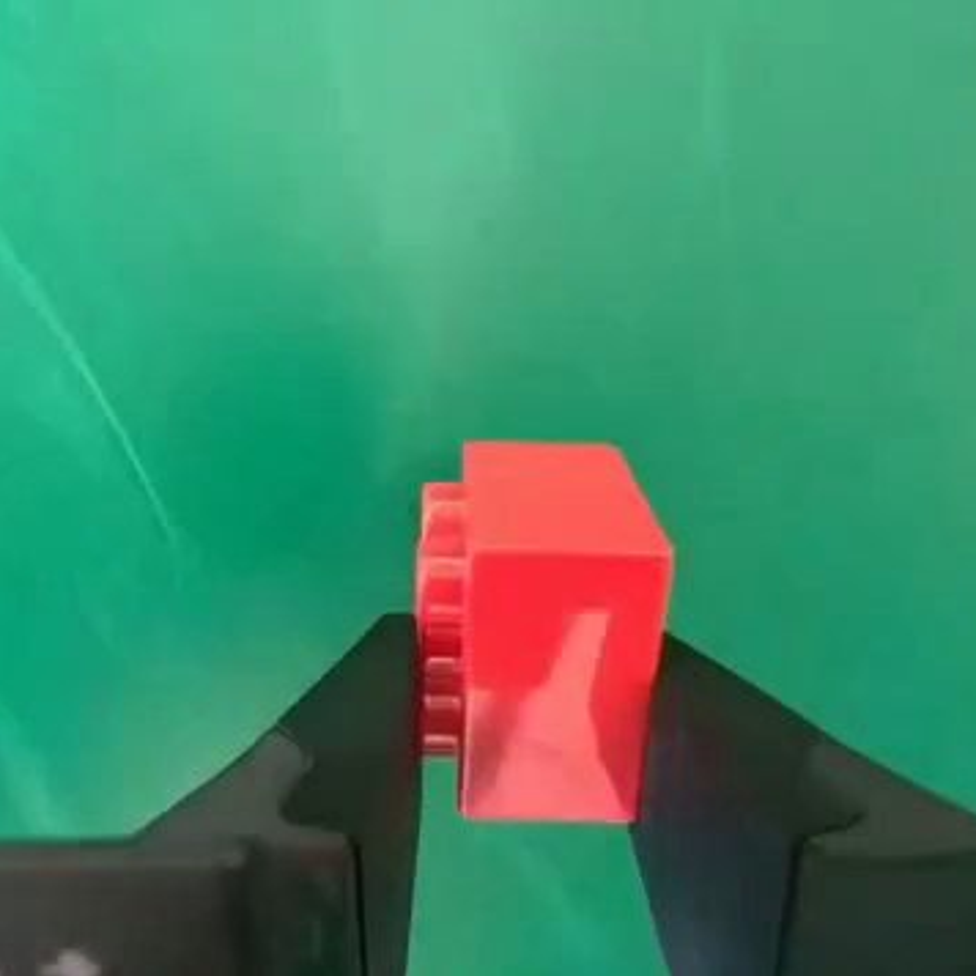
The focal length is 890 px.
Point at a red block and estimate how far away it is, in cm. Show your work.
Location: (544, 546)
Opposite edges: (421, 628), (663, 634)
Apparent span = sqrt((663 - 421)**2 + (634 - 628)**2) = 242 px
Physical span ~ 2.6 cm
Depth = focal length * physical span / apparent span = 890 * 2.6 / 242 = 9.6 cm
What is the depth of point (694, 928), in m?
0.08
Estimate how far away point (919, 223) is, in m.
0.14
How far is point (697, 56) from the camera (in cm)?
12.6
